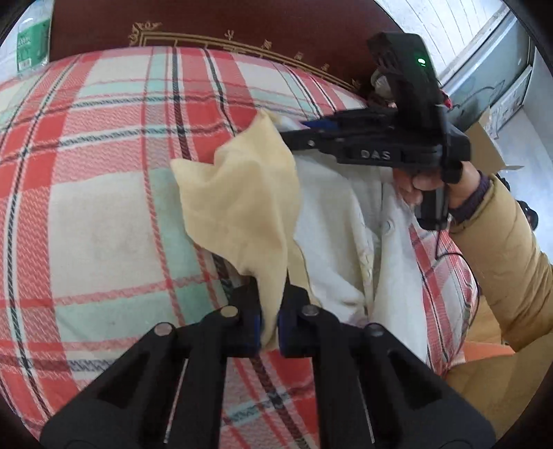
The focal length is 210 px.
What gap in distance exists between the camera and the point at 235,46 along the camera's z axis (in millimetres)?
269

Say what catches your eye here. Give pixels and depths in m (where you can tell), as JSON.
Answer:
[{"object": "yellow sleeve", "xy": [241, 193]}, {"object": "plaid bedspread", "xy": [103, 214], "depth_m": 0.117}]

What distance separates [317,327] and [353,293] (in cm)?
9.7

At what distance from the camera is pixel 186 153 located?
16.8 centimetres

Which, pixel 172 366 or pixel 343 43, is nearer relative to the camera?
pixel 172 366

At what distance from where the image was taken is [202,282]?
0.421ft

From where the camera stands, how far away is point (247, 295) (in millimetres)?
94

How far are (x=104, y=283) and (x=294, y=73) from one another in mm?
442

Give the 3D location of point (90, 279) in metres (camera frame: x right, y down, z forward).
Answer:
(-0.114, 0.039, 0.096)

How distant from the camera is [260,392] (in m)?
0.105

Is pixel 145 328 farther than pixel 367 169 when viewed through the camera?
No

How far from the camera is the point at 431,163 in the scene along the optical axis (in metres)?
0.117

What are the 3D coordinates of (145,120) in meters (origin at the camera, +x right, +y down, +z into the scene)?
(-0.118, -0.094, 0.164)

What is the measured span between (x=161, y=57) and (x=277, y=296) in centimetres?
34.8

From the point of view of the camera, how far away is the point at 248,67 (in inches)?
11.33

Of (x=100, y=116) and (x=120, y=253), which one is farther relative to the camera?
(x=100, y=116)

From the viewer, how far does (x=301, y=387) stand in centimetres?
11.4

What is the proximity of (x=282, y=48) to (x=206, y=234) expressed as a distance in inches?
14.49
